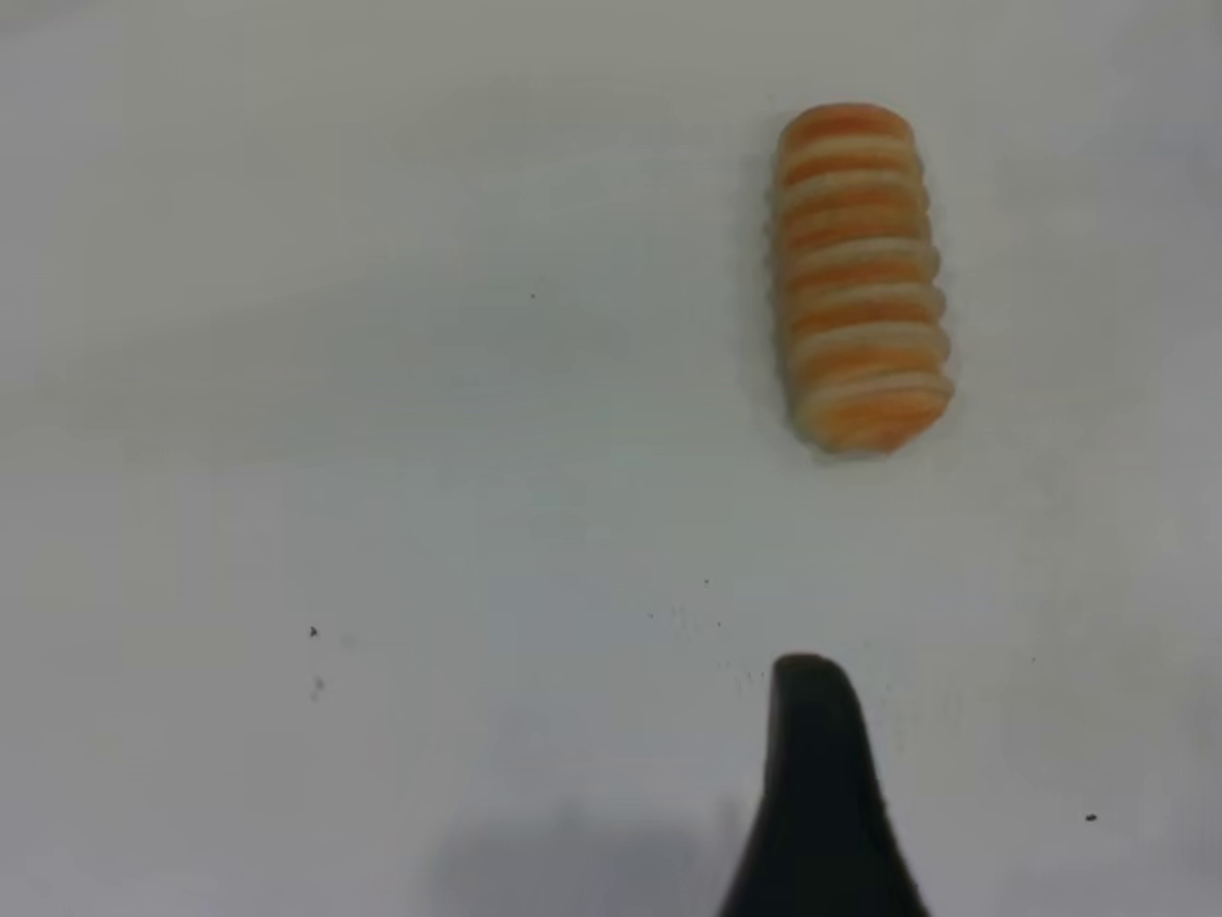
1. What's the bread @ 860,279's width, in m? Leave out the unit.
0.066
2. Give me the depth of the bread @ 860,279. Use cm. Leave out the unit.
45.3
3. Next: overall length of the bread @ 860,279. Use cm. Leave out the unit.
14.7
